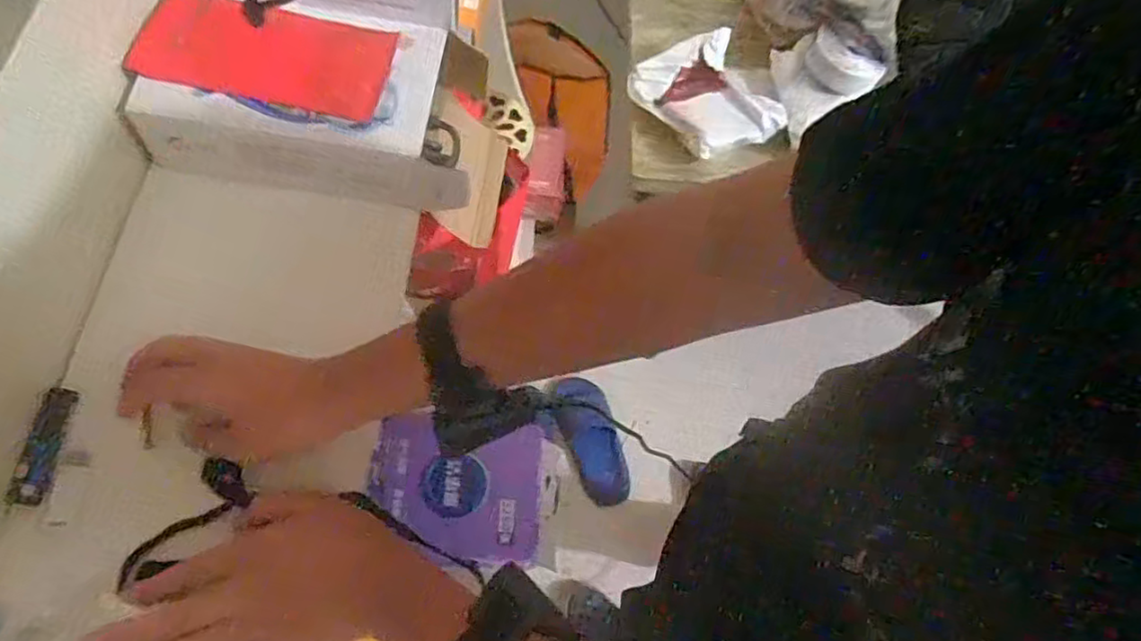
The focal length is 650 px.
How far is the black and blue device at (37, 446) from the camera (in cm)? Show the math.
Opposite edges: (61, 386), (23, 507)
Real span ≈ 8.5 cm
Apparent span = √((61 − 23)² + (507 − 386)²) = 127 px
Distance from the camera = focal length × real span / apparent span = 650 × 8.5 / 127 = 43.5 cm
